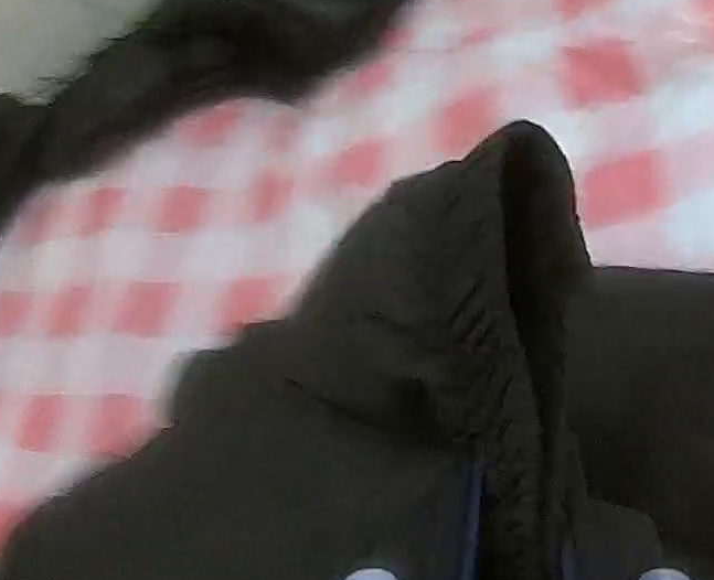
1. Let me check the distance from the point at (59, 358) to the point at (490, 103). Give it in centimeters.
I'd say 43.7 centimeters.
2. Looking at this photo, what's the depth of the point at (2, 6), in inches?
38.5 inches or so.
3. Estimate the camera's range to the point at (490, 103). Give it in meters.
Depth: 0.464 meters.
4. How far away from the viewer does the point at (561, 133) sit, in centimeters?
Maybe 40.0 centimeters.
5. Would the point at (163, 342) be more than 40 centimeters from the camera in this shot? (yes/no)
yes
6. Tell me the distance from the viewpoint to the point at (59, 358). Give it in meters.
Close to 0.583 meters.
